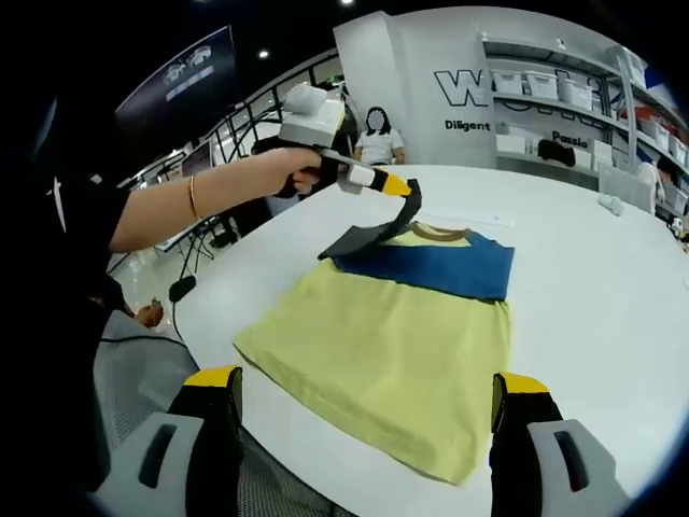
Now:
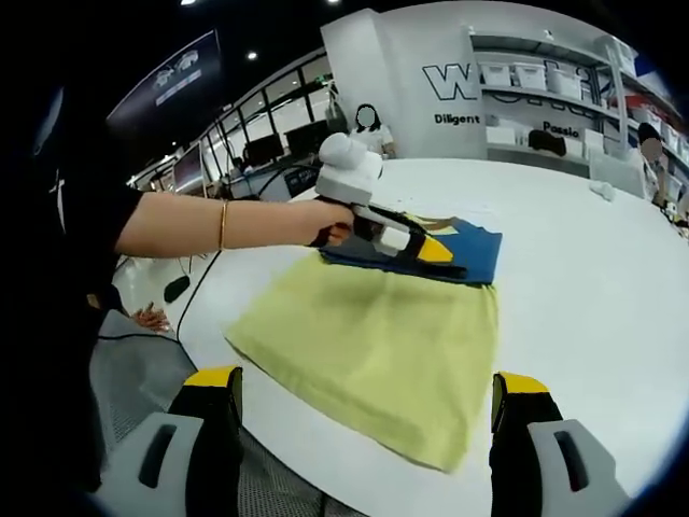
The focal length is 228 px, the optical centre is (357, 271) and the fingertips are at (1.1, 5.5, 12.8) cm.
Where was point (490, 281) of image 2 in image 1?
[503, 297]
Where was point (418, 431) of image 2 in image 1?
[430, 446]
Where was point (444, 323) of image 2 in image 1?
[457, 339]
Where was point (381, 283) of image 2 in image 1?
[394, 295]
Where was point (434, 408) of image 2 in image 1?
[446, 424]
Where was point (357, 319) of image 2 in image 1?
[370, 331]
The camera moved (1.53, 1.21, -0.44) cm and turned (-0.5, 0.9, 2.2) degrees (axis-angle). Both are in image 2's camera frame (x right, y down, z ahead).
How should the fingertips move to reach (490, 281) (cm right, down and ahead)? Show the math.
Same point in image 1: (503, 297)
Lens distortion: too large to triangulate
Depth by eye ≈ 27.5 cm
Right of the camera ≈ 18.3 cm
Down from the camera ≈ 1.4 cm
From the fingertips = (right, down, depth) − fingertips = (18.3, 1.4, 27.5) − (1.1, 5.5, 12.8) = (17.2, -4.1, 14.7) cm
Is that point where the fingertips would close? no
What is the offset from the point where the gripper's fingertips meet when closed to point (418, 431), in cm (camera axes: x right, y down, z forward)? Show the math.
Same point in image 1: (430, 446)
Lens distortion: too large to triangulate
Depth by eye ≈ 16.0 cm
Right of the camera ≈ 5.4 cm
Down from the camera ≈ 14.2 cm
From the fingertips = (right, down, depth) − fingertips = (5.4, 14.2, 16.0) − (1.1, 5.5, 12.8) = (4.3, 8.7, 3.2) cm
Is that point where the fingertips would close? no
